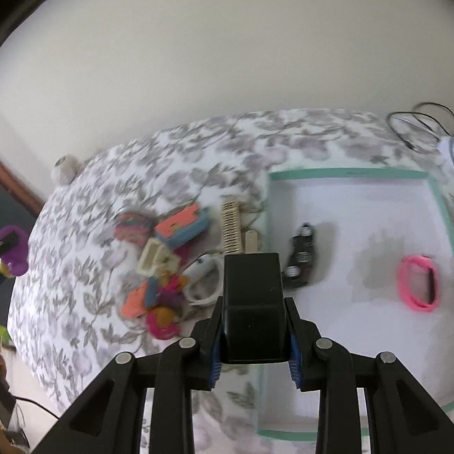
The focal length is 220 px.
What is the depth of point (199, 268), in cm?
23.1
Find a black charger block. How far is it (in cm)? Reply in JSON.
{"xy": [251, 297], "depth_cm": 9.4}
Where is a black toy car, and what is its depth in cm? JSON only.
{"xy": [301, 262], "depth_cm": 20.3}
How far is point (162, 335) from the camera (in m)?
0.206
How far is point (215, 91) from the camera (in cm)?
38.7
